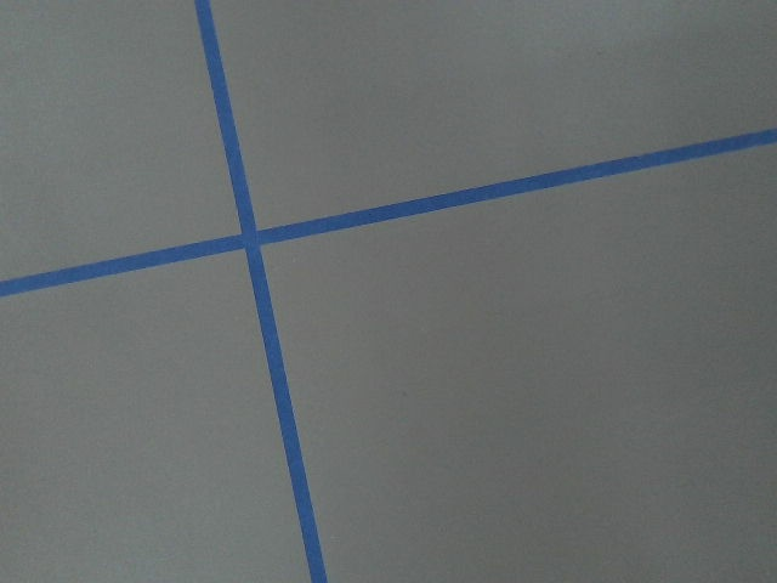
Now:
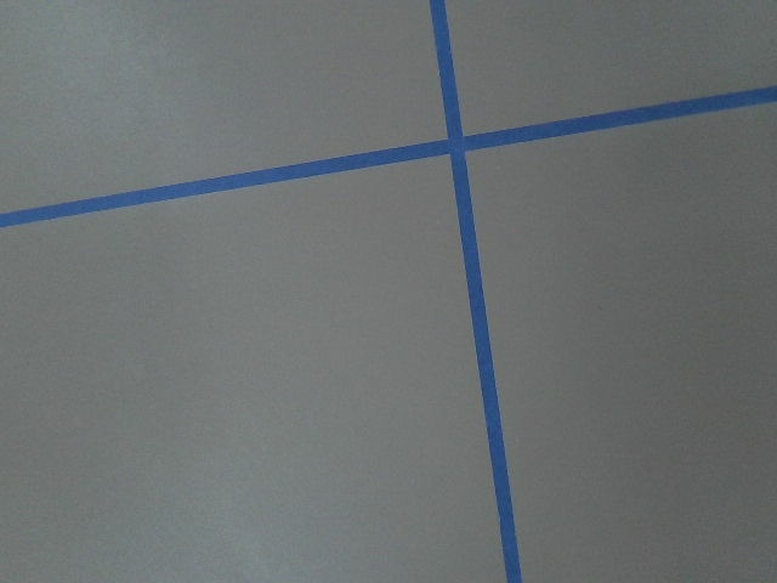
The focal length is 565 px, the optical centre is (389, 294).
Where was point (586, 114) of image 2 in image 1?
[375, 206]
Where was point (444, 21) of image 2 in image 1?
[231, 118]
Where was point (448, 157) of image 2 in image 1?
[243, 251]
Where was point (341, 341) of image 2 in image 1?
[142, 449]
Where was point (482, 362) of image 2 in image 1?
[291, 457]
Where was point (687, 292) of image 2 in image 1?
[482, 370]
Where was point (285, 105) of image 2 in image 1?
[70, 204]
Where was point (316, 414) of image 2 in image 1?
[119, 530]
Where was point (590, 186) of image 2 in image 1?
[384, 274]
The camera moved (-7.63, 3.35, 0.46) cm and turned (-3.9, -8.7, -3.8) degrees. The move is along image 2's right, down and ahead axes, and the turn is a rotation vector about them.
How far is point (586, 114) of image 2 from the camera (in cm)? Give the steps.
Match in image 1: (375, 206)
Lens distortion: small
Without the rotation = (375, 206) rotated by (3.9, 8.7, 3.8) degrees = (469, 167)
Disparity in x = 469 - 586 = -117 px
Pixels from centre = 469 - 389 = 80 px
Depth = (focal length × move right - pixels from centre × move ahead) / disparity = (565 × (-7.63) - 80 × 0.46) / (-117) = (-4310.95 - 36.8) / (-117) = -4347.75 / (-117) = 37.2 cm
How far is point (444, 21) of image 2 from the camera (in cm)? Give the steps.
Match in image 1: (231, 118)
Lens distortion: small
Without the rotation = (231, 118) rotated by (3.9, 8.7, 3.8) degrees = (331, 73)
Disparity in x = 331 - 444 = -113 px
Pixels from centre = 331 - 389 = -58 px
Depth = (focal length × move right - pixels from centre × move ahead) / disparity = (565 × (-7.63) - (-58) × 0.46) / (-113) = (-4310.95 - (-26.68)) / (-113) = -4284.27 / (-113) = 37.9 cm
